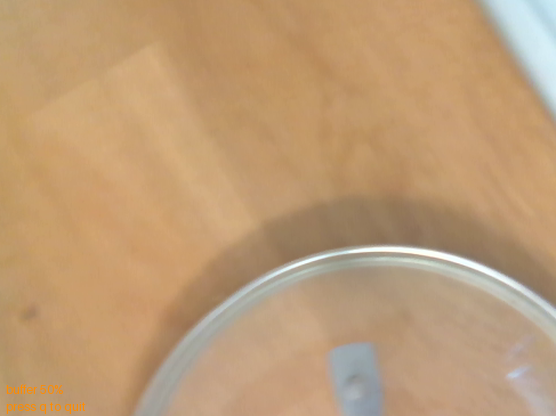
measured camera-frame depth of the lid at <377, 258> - 21.8 cm
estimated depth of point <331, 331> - 21.9 cm
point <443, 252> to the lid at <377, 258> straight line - 2.1 cm
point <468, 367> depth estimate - 21.5 cm
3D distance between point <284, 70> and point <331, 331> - 8.8 cm
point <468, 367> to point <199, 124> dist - 11.7 cm
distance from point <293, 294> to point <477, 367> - 6.2 cm
